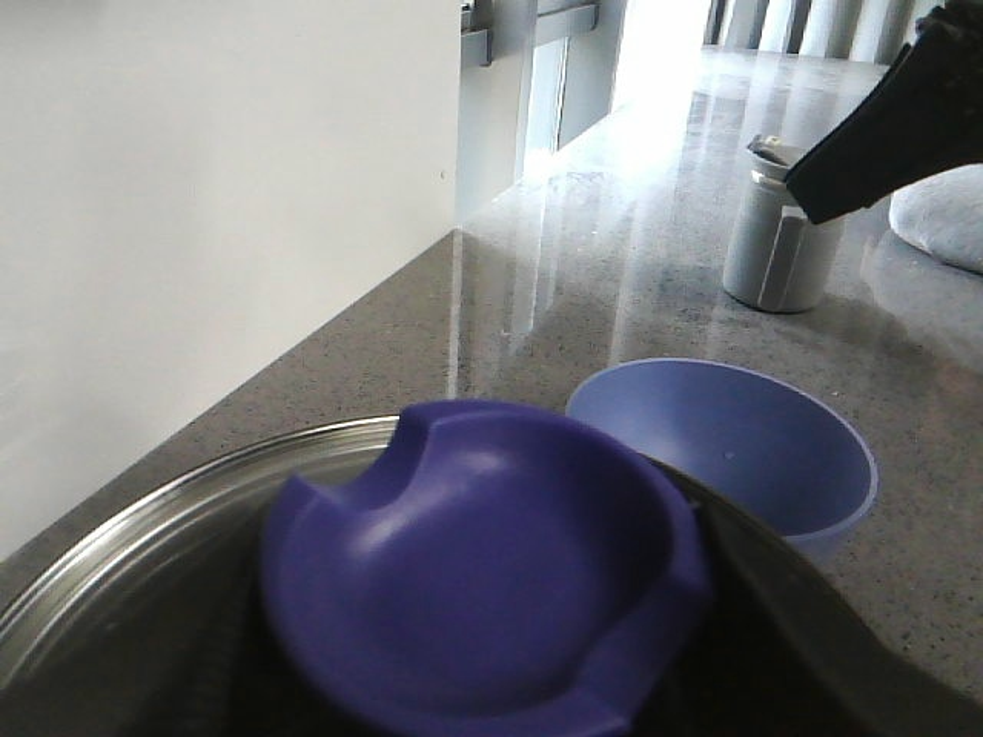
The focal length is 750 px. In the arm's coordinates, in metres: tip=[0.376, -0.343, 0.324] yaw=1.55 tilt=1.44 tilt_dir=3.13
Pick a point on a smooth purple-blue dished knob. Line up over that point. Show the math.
Smooth purple-blue dished knob: pixel (478, 584)
Where the gripper would land: (489, 553)
Gap right in the image ≈ -0.002 m
Gap up in the image ≈ -0.013 m
Image right, in the arm's axes = (cos(yaw), sin(yaw)) = (cos(1.55), sin(1.55)) = (0.021, 1.000)
Image up, in the arm's axes = (-sin(yaw), cos(yaw)) = (-1.000, 0.021)
Move = gap right × image right + gap up × image up = -0.002 × (0.021, 1.000) + (-0.013) × (-1.000, 0.021) = (0.013, -0.002) m
Target = tip + move = (0.376, -0.343) + (0.013, -0.002) = (0.389, -0.345) m
Length of the move = √(0.013² + (-0.002)²) = 0.013 m
Already lined up (within 0.02 m)? 0.013 < 0.02, so yes
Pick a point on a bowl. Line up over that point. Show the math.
Bowl: pixel (722, 446)
Where the gripper would land: (489, 553)
Gap right in the image ≈ 0.142 m
Gap up in the image ≈ 0.275 m
Image right, in the arm's axes = (cos(yaw), sin(yaw)) = (cos(1.55), sin(1.55)) = (0.021, 1.000)
Image up, in the arm's axes = (-sin(yaw), cos(yaw)) = (-1.000, 0.021)
Move = gap right × image right + gap up × image up = 0.142 × (0.021, 1.000) + 0.275 × (-1.000, 0.021) = (-0.272, 0.148) m
Target = tip + move = (0.376, -0.343) + (-0.272, 0.148) = (0.104, -0.195) m
Length of the move = √((-0.272)² + 0.148²) = 0.310 m
Already lined up (within 0.02 m)? 0.310 ≥ 0.02, so no
